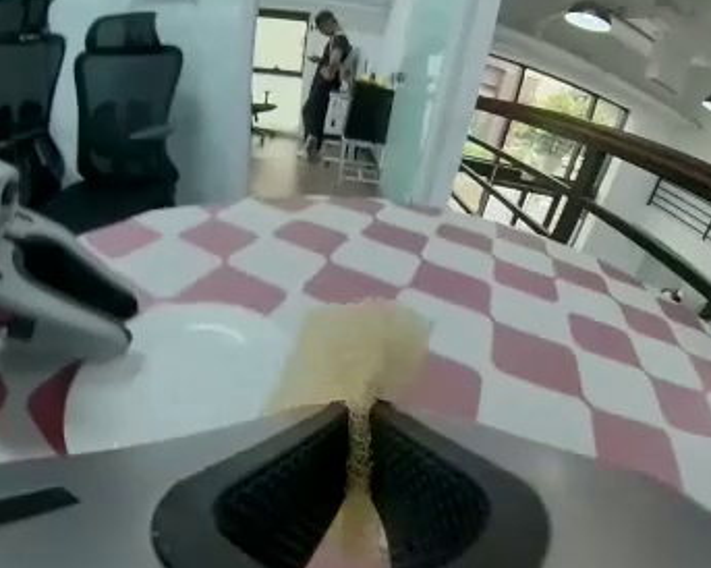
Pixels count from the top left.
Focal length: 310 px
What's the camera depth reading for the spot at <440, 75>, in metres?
1.20 meters, roughly.
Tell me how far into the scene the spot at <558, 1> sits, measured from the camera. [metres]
Estimated at 2.49 meters.
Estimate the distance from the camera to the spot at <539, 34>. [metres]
The depth is 2.98 meters.
